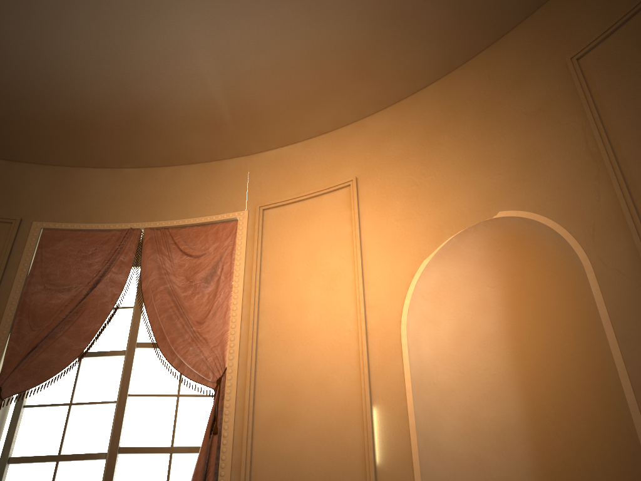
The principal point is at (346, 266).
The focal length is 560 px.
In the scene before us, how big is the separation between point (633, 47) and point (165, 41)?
2.40 meters

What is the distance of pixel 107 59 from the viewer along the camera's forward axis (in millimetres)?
3205

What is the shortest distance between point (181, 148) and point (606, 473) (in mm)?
3175

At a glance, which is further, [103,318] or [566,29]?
[103,318]

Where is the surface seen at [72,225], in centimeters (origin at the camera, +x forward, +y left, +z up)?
(369, 182, 27)

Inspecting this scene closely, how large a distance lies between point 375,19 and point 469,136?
2.70 ft

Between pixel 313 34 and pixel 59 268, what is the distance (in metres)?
2.13

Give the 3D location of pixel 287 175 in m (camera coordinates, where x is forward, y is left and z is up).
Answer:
(3.71, 0.40, 0.61)

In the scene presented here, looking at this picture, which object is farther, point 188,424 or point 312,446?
point 188,424

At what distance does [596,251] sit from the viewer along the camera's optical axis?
230 cm

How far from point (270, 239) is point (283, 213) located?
0.20 m

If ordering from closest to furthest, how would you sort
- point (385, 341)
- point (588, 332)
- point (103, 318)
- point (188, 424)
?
point (588, 332), point (385, 341), point (188, 424), point (103, 318)

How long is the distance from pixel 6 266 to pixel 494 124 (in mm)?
3059

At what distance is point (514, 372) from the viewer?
283cm

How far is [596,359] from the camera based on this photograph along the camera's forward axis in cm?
249

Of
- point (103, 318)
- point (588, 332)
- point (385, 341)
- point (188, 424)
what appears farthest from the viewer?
point (103, 318)

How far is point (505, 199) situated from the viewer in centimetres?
275

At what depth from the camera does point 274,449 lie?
2781 millimetres

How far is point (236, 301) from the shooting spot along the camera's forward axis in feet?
10.8

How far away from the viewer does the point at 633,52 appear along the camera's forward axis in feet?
8.08

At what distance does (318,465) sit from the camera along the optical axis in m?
2.67

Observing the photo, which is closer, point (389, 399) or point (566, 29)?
point (389, 399)

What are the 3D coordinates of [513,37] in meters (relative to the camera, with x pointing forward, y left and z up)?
(3.12, -0.94, 1.28)
